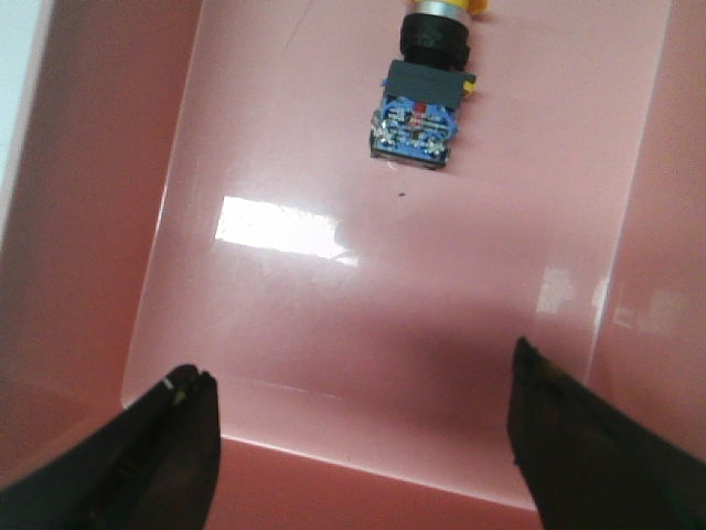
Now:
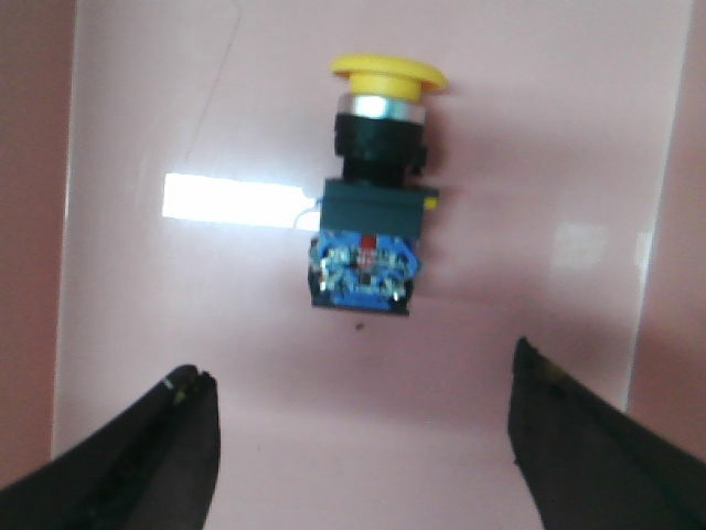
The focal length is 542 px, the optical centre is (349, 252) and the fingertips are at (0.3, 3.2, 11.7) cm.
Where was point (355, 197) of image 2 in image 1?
[414, 72]
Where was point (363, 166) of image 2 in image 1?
[421, 53]
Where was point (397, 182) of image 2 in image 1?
[446, 69]
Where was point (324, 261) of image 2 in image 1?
[385, 121]
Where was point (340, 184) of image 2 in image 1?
[403, 62]
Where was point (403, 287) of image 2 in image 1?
[442, 145]
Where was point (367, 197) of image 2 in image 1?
[423, 73]
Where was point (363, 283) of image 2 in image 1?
[413, 138]
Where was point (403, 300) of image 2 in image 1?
[442, 154]
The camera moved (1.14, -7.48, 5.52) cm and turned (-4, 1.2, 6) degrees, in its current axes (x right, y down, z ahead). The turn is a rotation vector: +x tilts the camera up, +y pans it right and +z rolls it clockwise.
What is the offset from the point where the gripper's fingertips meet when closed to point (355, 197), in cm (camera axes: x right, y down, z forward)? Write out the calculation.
Same point in image 1: (414, 72)
Lens distortion: small
With the camera's turn undone = (414, 72) rotated by (4, -1.2, -6) degrees = (382, 24)
Parallax in y = 24 − 197 = -173 px
Pixels from centre = 24 − 252 = -228 px
Depth = (focal length × move down − pixels from centre × move ahead) ÷ parallax = (542 × (-7.48) − (-228) × 5.52) ÷ (-173) = (-4054.16 − (-1258.56)) ÷ (-173) = -2795.6 ÷ (-173) = 16.2 cm
Right of the camera = (x − centre x) × depth ÷ focal length = (355 − 349) × 16.2 ÷ 542 = 0.2 cm
Down from the camera = (y − centre y) × depth ÷ focal length = (197 − 252) × 16.2 ÷ 542 = -1.6 cm
From the fingertips = (right, down, depth) − fingertips = (0.2, -1.6, 16.2) − (0.3, 3.2, 11.7) = (-0.1, -4.8, 4.5) cm
If I closed now, would that point be between the fingertips? no
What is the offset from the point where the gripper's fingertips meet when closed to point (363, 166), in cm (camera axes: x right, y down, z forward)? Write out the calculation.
Same point in image 1: (421, 53)
Lens distortion: small
With the camera's turn undone = (421, 53) rotated by (4, -1.2, -6) degrees = (388, 3)
Parallax in y = 3 − 166 = -163 px
Pixels from centre = 3 − 252 = -249 px
Depth = (focal length × move down − pixels from centre × move ahead) ÷ parallax = (542 × (-7.48) − (-249) × 5.52) ÷ (-163) = (-4054.16 − (-1374.48)) ÷ (-163) = -2679.68 ÷ (-163) = 16.4 cm
Right of the camera = (x − centre x) × depth ÷ focal length = (363 − 349) × 16.4 ÷ 542 = 0.4 cm
Down from the camera = (y − centre y) × depth ÷ focal length = (166 − 252) × 16.4 ÷ 542 = -2.6 cm
From the fingertips = (right, down, depth) − fingertips = (0.4, -2.6, 16.4) − (0.3, 3.2, 11.7) = (0.1, -5.8, 4.7) cm
If I closed now, would that point be between the fingertips? no
